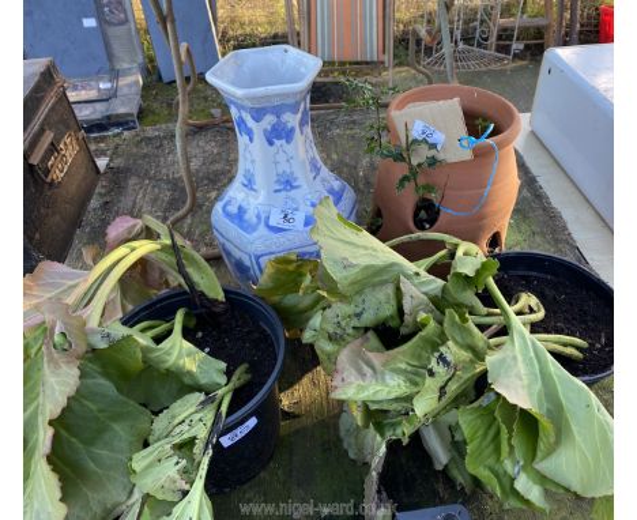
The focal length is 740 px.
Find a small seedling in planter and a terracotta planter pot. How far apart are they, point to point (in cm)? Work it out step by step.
Small seedling in planter: pixel (396, 154), depth ≈ 99.3 cm
Terracotta planter pot: pixel (455, 176), depth ≈ 99.3 cm
Difference across the image ≈ 8.3 cm
Depth difference = 99.3 - 99.3 = 0.0 cm
Distance = √(difference across the image² + depth difference²) = √(8.3² + 0.0²) = 8.3 cm
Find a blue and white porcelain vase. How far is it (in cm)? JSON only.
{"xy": [271, 159], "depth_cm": 98.0}
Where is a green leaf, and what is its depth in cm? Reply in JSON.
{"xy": [556, 413], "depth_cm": 76.9}
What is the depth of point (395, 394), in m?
0.766
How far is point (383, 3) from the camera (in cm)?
179.8
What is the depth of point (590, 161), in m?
1.320
